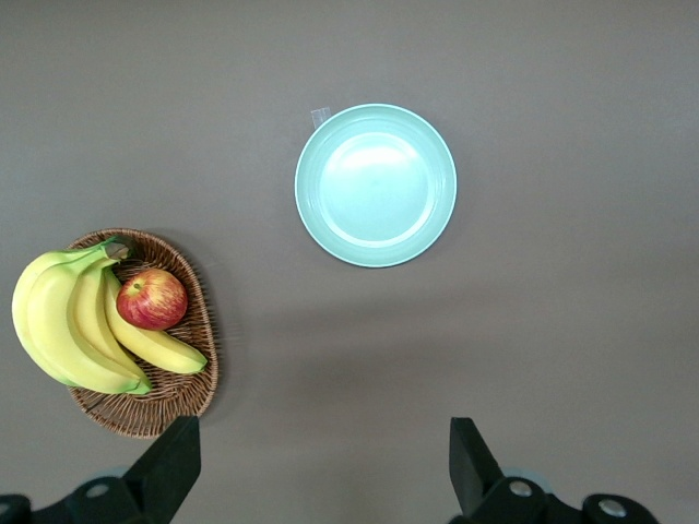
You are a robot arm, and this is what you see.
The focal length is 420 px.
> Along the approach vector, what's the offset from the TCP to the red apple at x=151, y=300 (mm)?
That'd be 323 mm.
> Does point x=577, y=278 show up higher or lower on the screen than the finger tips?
Point x=577, y=278 is higher in the camera image.
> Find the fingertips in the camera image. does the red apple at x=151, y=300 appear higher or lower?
The red apple at x=151, y=300 is higher in the camera image.
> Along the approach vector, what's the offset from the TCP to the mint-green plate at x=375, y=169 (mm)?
That'd be 380 mm.
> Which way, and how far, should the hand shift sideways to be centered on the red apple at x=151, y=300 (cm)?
I'd say 22.3 cm left.
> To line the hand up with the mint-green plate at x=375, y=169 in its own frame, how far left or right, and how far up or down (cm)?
You'd move 3.7 cm right and 15.1 cm up.
